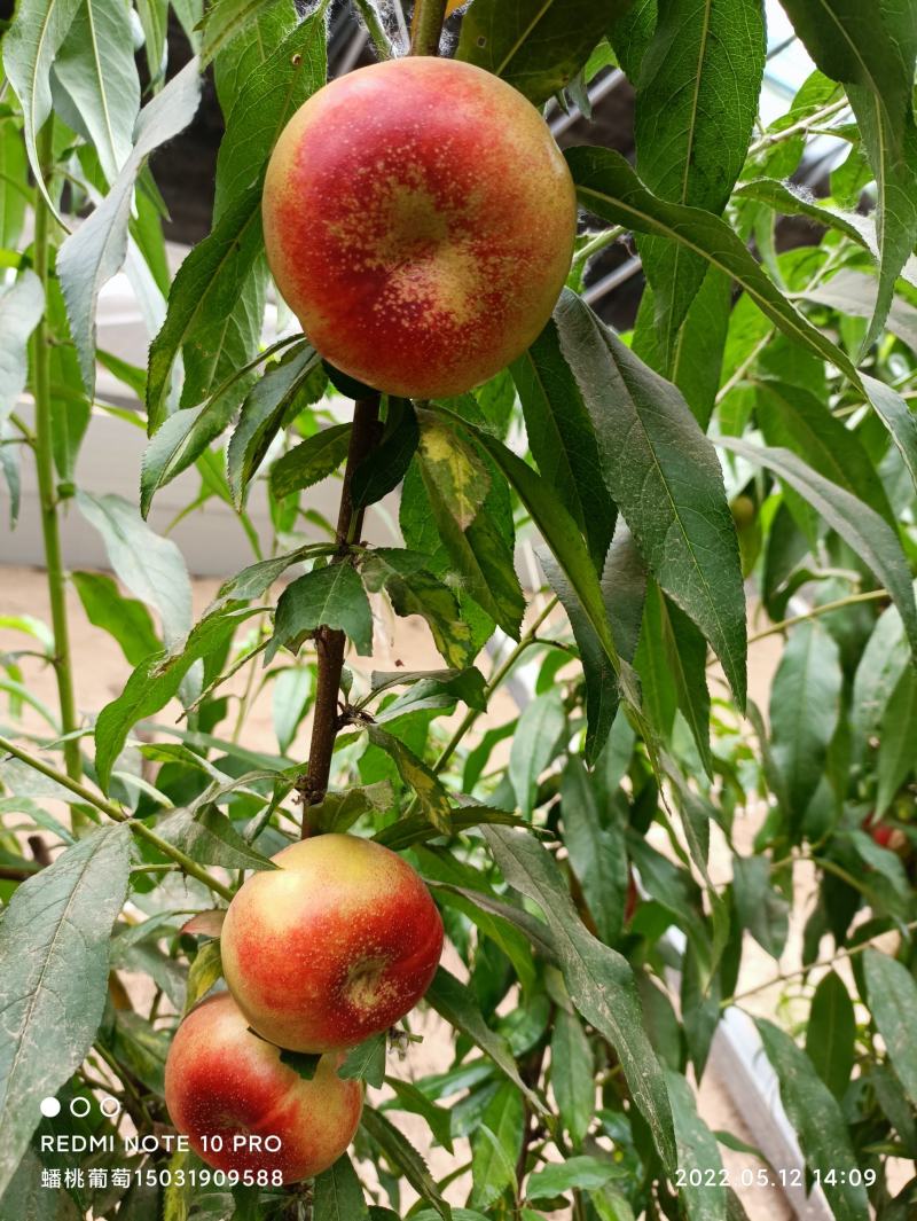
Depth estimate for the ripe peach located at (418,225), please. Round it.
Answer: around 35 centimeters
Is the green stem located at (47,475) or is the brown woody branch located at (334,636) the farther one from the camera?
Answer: the green stem
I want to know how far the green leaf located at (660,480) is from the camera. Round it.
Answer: around 40 centimeters
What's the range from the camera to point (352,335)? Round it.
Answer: around 35 centimeters
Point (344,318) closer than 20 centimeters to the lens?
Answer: no
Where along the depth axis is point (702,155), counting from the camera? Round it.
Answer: around 40 centimeters
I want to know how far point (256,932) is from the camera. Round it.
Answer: around 38 centimeters
